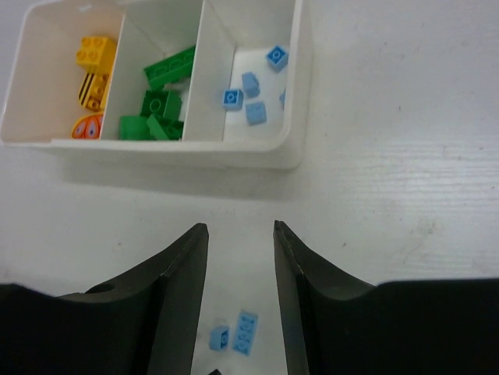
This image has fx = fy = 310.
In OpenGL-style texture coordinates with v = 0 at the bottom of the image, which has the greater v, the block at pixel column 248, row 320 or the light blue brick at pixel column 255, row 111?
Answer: the light blue brick
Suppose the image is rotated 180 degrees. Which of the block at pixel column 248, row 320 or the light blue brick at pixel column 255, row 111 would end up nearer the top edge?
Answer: the block
